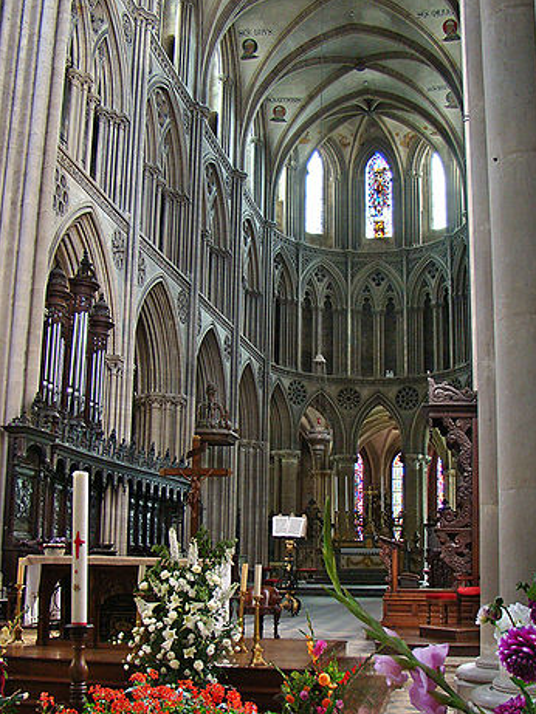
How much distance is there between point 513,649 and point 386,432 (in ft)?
136

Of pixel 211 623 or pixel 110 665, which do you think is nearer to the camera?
pixel 211 623

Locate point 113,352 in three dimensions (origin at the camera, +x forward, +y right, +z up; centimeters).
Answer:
(1637, -292, 8)

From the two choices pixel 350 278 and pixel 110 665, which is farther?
pixel 350 278

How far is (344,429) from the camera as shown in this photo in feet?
104

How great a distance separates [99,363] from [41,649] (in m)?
8.99

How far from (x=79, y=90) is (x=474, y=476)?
33.9 ft

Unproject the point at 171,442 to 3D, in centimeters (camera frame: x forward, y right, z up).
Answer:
(1971, -222, -196)

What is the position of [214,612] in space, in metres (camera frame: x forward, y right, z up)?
(4.77, -0.30, -1.44)

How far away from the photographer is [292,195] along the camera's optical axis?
1295 inches

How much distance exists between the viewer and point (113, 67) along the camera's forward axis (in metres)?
17.3

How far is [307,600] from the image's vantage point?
2342 cm

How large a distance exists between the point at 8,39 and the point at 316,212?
853 inches

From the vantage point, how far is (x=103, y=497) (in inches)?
595

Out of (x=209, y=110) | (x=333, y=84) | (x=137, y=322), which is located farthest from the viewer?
(x=333, y=84)

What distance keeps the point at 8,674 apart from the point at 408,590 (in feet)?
22.6

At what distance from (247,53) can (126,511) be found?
667 inches

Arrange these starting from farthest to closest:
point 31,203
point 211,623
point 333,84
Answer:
point 333,84, point 31,203, point 211,623

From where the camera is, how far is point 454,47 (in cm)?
2634

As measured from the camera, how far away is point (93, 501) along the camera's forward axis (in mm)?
14830

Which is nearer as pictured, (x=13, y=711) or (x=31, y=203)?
(x=13, y=711)

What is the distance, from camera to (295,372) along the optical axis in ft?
102

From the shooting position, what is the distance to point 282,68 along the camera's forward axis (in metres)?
28.3
